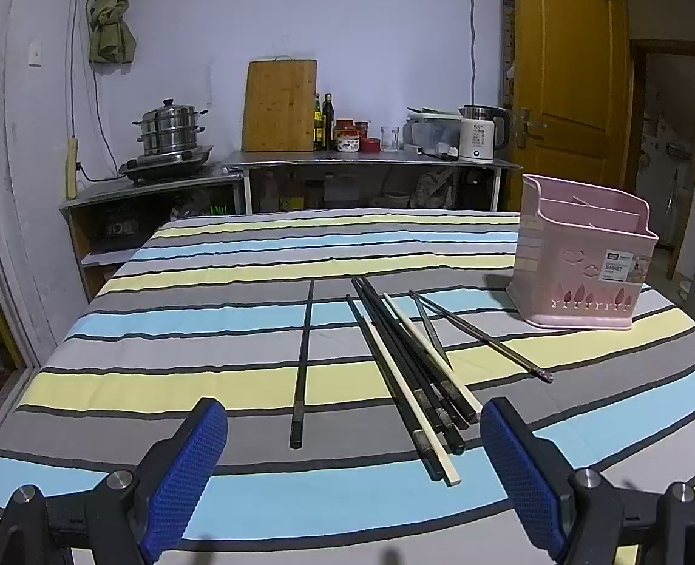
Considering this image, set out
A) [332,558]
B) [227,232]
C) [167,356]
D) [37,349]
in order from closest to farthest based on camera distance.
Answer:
[332,558] → [167,356] → [227,232] → [37,349]

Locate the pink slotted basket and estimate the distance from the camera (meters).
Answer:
(584, 264), 0.313 meters

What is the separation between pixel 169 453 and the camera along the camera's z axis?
7.7 centimetres

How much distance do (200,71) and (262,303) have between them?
156.2cm

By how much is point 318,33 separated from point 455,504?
1.827m

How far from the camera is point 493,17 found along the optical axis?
4.947 feet

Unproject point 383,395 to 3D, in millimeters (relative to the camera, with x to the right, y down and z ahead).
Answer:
(26, 82, 262)

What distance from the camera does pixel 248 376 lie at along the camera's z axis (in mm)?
280

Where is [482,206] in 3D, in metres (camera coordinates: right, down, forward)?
(0.636, -0.365, 1.658)

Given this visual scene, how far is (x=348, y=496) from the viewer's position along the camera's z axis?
0.185 metres

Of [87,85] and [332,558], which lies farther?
[87,85]

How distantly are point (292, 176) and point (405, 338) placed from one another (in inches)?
55.78

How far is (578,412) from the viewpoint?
0.230 m

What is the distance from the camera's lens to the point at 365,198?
5.671 feet

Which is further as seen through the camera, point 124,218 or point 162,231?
point 124,218

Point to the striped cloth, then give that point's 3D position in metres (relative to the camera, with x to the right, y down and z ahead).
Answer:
(238, 495), at (-0.063, 0.121, 0.182)

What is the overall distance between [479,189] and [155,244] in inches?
61.89

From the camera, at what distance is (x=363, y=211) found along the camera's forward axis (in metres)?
0.712

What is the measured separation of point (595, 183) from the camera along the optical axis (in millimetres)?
1641
